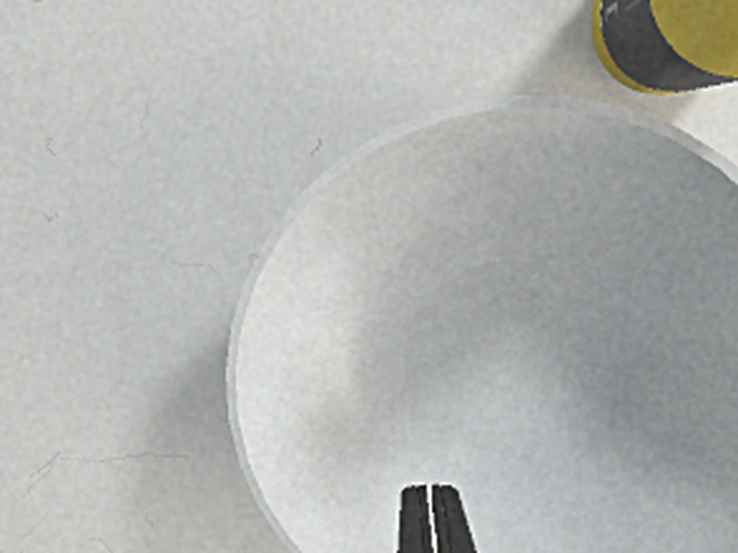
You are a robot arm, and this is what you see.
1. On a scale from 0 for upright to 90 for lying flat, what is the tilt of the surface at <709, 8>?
approximately 24 degrees
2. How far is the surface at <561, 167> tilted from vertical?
approximately 42 degrees
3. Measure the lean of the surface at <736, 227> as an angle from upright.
approximately 27 degrees
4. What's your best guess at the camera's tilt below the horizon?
approximately 77 degrees
